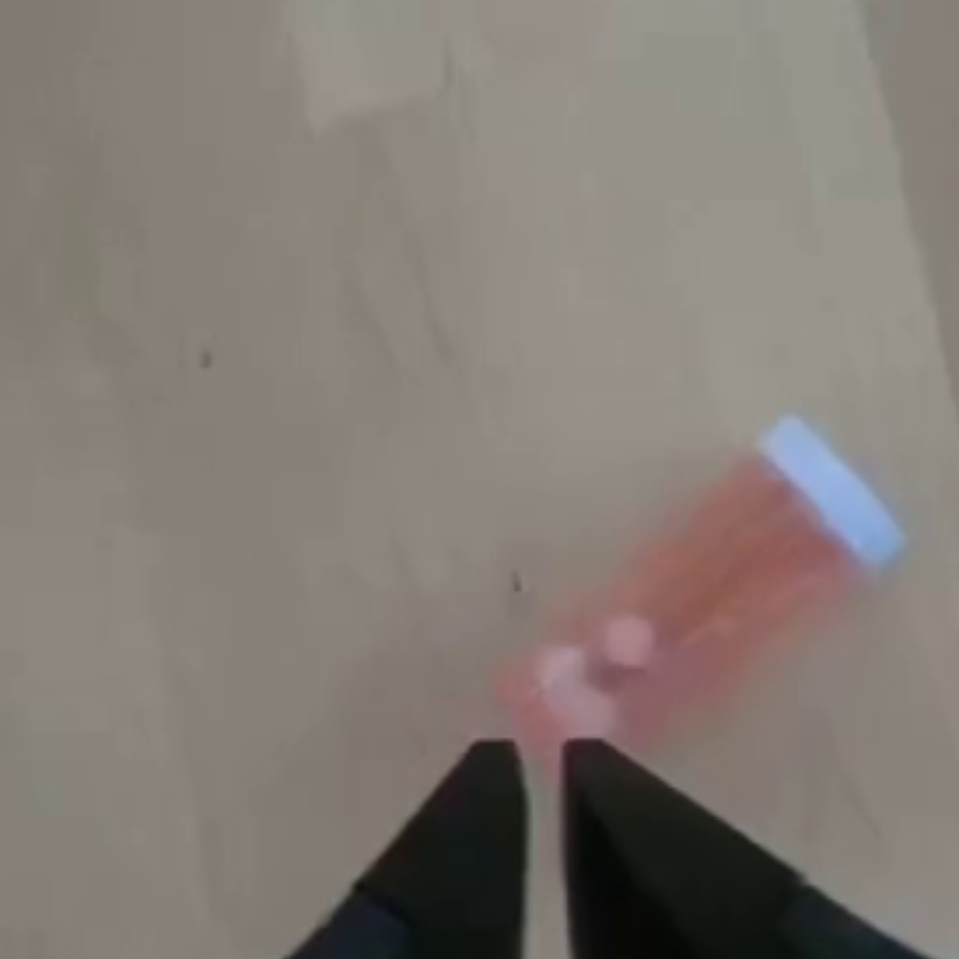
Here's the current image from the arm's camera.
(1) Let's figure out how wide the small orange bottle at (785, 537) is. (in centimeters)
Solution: approximately 2.5 centimeters
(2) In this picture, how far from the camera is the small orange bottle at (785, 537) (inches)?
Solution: approximately 7.2 inches
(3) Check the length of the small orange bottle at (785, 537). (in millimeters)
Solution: approximately 66 millimeters
